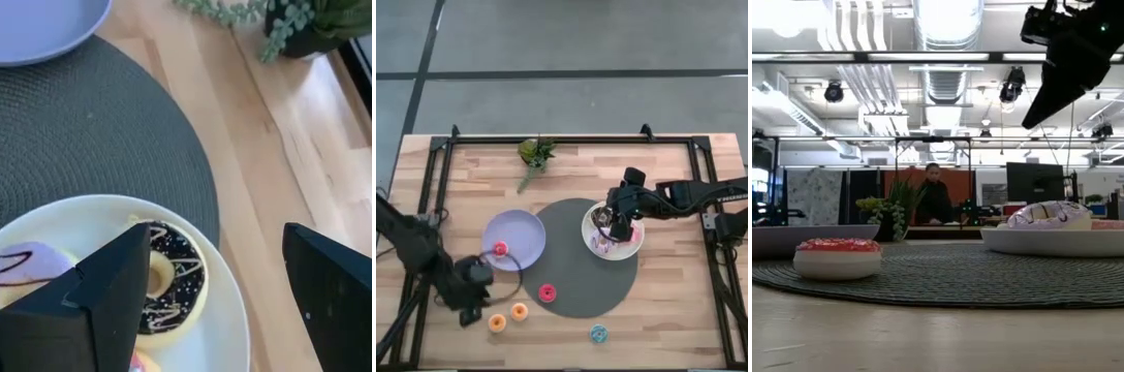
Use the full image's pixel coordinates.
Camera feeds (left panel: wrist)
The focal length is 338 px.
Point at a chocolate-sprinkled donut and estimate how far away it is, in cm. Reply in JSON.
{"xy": [168, 278], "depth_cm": 22.0}
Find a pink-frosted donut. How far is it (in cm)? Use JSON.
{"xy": [19, 271], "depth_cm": 19.5}
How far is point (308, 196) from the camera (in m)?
0.319
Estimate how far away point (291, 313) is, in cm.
27.6
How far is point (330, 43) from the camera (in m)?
0.332
